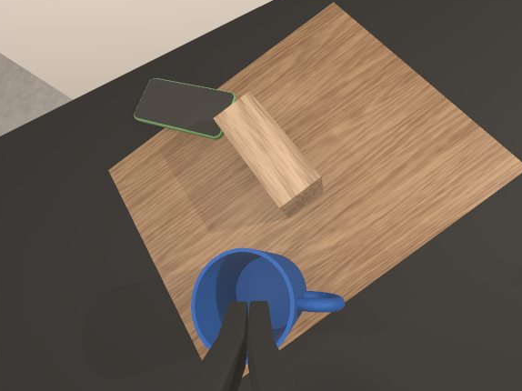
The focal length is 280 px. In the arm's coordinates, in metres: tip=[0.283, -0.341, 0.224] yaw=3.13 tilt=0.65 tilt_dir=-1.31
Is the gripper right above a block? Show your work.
Block: at (270, 155)
Going straight down, the gripper lands at: (299, 286)
Gap right in the picture: about -0.018 m
Gap up in the picture: about 0.128 m
Picture right, in the arm's axes = (cos(yaw), sin(yaw)) = (cos(3.13), sin(3.13)) = (-1.000, 0.012)
Picture up, in the arm's axes = (-sin(yaw), cos(yaw)) = (-0.012, -1.000)
Move = gap right * picture right + gap up * picture up = -0.018 * (-1.000, 0.012) + 0.128 * (-0.012, -1.000) = (0.016, -0.128) m
Target = tip + move = (0.283, -0.341) + (0.016, -0.128) = (0.299, -0.469) m
Length of the move = sqrt(0.016^2 + (-0.128)^2) = 0.129 m
Lined up (within 0.02 m)? 0.129 >= 0.02, so no
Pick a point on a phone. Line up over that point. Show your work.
Phone: at (184, 107)
Going straight down, the gripper lands at: (299, 286)
Gap right in the picture: about -0.150 m
Gap up in the picture: about 0.230 m
Picture right, in the arm's axes = (cos(yaw), sin(yaw)) = (cos(3.13), sin(3.13)) = (-1.000, 0.012)
Picture up, in the arm's axes = (-sin(yaw), cos(yaw)) = (-0.012, -1.000)
Move = gap right * picture right + gap up * picture up = -0.150 * (-1.000, 0.012) + 0.230 * (-0.012, -1.000) = (0.147, -0.232) m
Target = tip + move = (0.283, -0.341) + (0.147, -0.232) = (0.430, -0.573) m
Length of the move = sqrt(0.147^2 + (-0.232)^2) = 0.275 m
Lined up before the move (within 0.02 m)? 0.275 >= 0.02, so no
